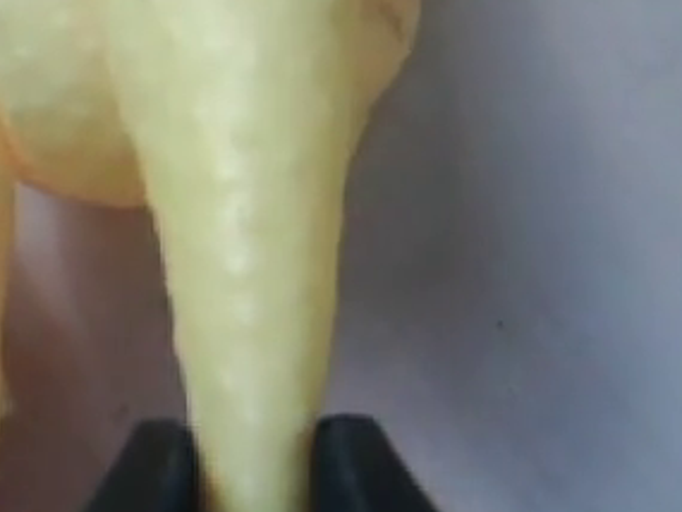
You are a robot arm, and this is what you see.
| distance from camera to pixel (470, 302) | 8.3 inches. |
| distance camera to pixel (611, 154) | 8.3 inches. |
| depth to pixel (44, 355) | 8.2 inches. |
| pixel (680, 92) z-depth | 8.3 inches. |
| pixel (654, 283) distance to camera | 8.3 inches. |
